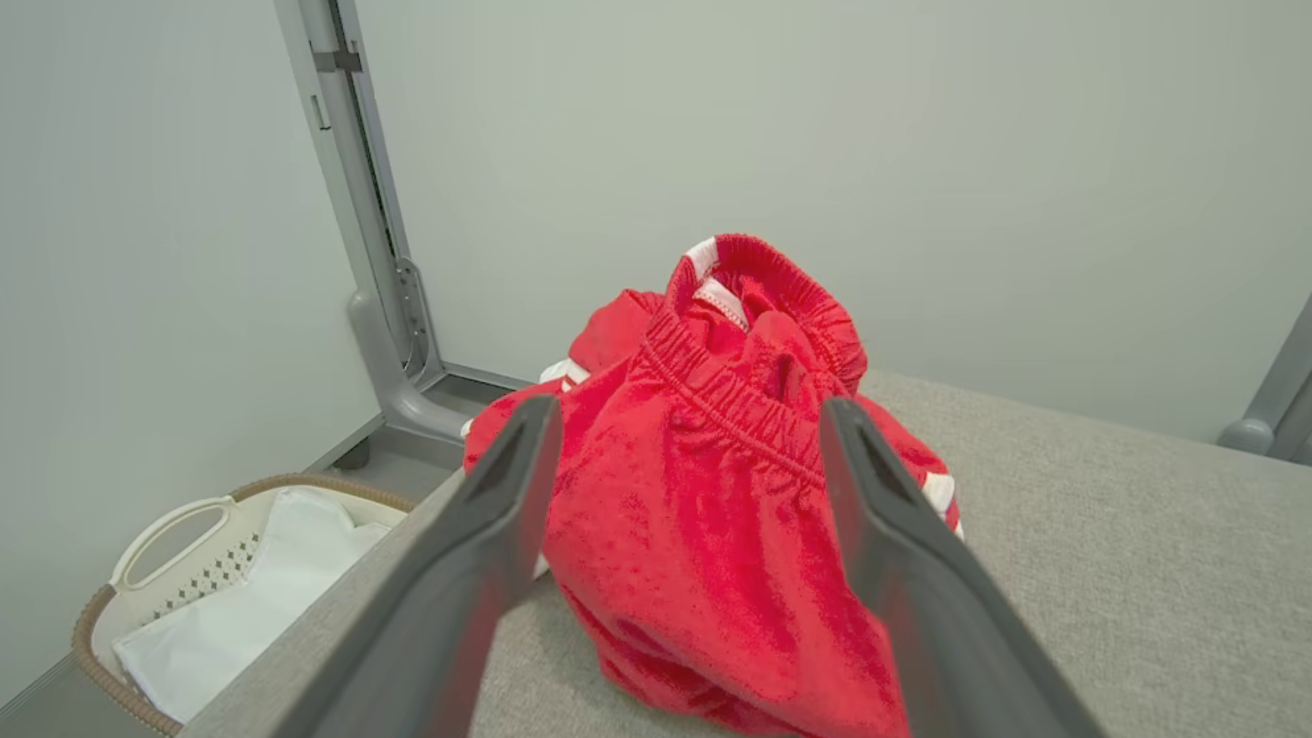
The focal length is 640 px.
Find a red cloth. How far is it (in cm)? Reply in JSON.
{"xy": [690, 551], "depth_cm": 18.9}
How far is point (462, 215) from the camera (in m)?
0.805
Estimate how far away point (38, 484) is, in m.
0.487
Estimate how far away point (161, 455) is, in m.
0.579
